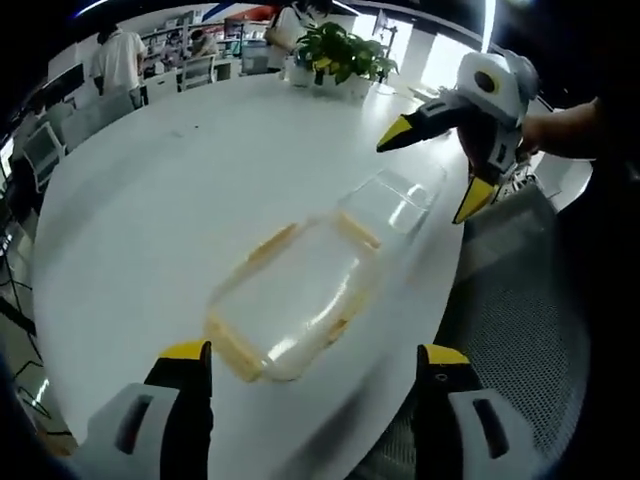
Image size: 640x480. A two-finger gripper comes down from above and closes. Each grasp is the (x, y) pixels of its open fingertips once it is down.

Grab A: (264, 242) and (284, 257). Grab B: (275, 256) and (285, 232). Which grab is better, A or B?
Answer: A

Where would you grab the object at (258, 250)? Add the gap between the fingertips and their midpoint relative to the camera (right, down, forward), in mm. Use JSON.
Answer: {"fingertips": [[257, 238], [290, 263]], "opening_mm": 46, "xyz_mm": [-45, 3, 216]}

